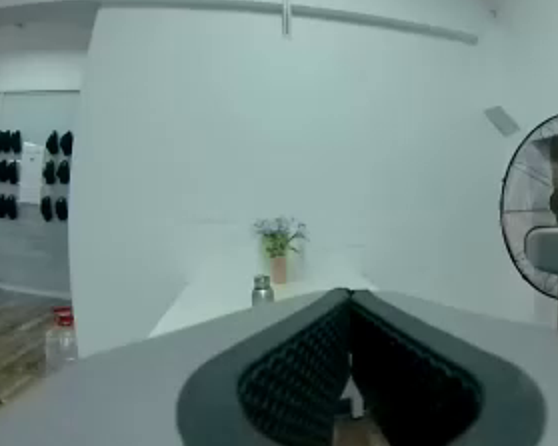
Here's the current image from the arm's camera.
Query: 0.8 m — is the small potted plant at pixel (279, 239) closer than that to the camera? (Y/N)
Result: N.
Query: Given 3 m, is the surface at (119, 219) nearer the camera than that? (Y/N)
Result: Y.
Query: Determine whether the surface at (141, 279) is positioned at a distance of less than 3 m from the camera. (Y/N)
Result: Y.
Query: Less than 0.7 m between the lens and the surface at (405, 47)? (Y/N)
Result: N.
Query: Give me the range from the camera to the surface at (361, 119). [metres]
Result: 1.45
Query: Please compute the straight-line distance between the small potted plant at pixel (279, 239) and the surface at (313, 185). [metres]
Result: 0.32
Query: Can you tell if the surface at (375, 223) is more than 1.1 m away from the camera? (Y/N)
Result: Y.
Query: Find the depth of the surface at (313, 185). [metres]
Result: 1.46
